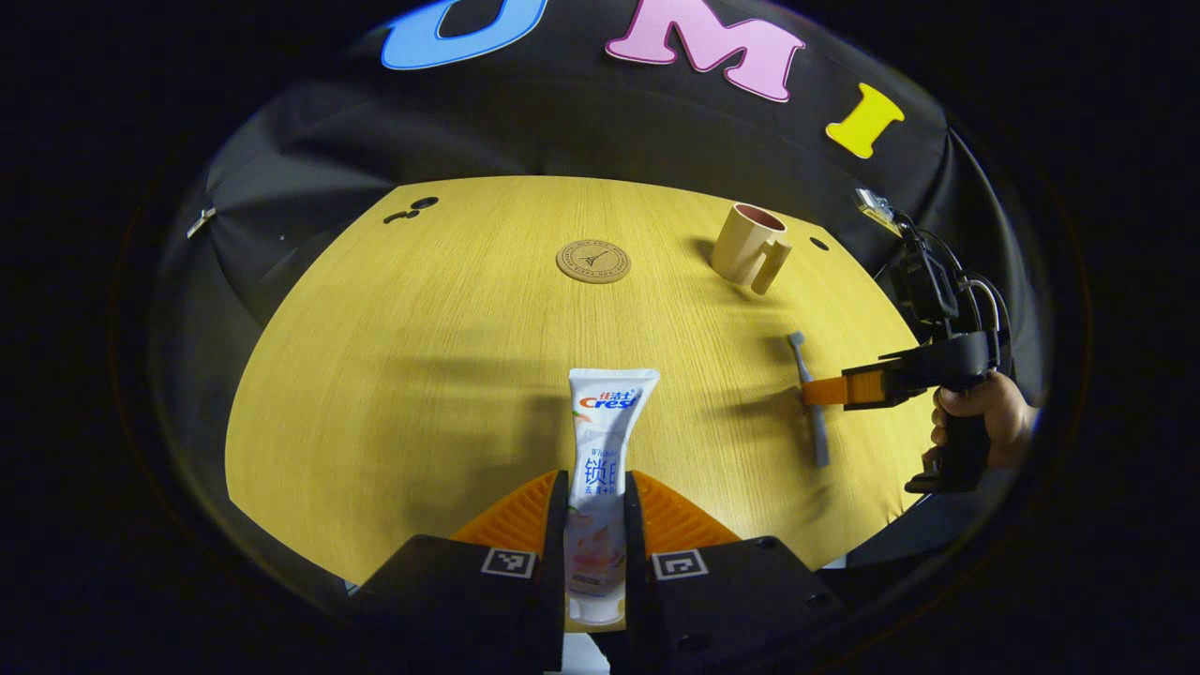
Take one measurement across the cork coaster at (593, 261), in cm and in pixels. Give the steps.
Physical size ≈ 8.7 cm
Edges: (556, 262), (629, 262)
Size in pixels = 629 - 556 = 73 px
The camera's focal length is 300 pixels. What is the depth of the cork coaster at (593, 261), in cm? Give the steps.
Depth = focal length * physical size / size in pixels = 300 * 8.7 / 73 = 35.8 cm
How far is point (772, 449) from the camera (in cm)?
21.6
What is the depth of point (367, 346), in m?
0.222
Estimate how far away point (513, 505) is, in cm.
9.7
